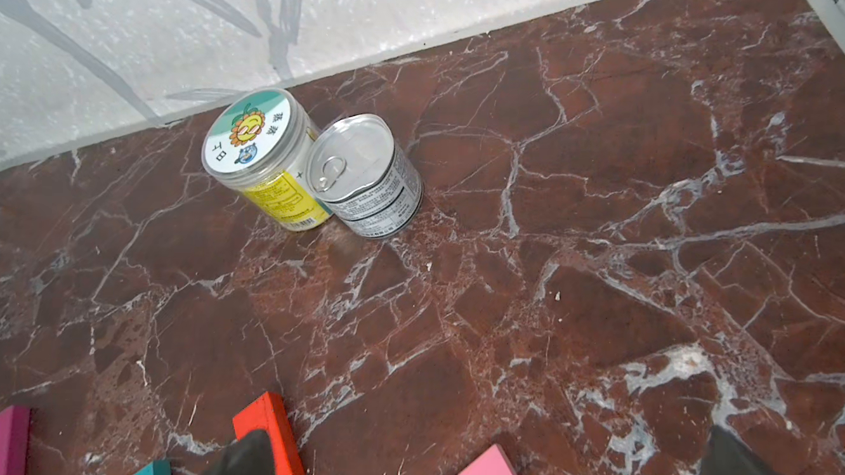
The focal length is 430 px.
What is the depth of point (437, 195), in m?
0.367
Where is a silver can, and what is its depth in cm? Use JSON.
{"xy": [365, 181], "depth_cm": 31.2}
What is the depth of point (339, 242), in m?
0.370
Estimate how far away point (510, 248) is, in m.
0.327
